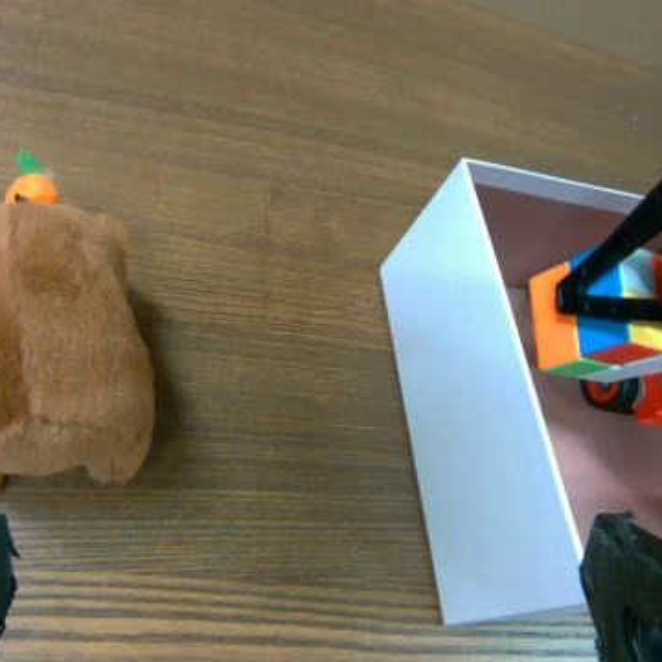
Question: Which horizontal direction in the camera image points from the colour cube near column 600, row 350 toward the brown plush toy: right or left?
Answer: left

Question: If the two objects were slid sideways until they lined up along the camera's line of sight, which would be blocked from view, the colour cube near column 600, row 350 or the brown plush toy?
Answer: the colour cube

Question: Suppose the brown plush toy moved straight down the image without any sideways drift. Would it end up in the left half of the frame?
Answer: yes

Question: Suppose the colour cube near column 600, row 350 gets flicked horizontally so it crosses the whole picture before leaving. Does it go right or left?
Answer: left

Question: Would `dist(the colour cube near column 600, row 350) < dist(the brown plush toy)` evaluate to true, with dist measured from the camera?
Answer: no

